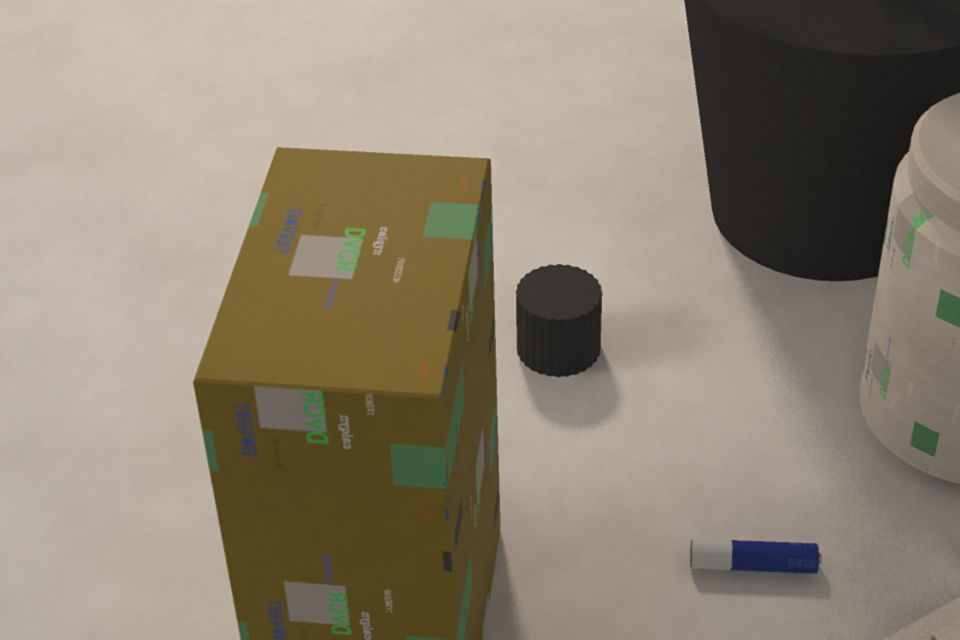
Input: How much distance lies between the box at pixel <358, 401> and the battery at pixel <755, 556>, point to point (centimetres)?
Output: Roughly 21.1 cm.
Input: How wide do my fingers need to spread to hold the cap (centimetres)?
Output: That'd be about 3.3 cm.
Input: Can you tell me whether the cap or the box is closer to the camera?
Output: Going with the box.
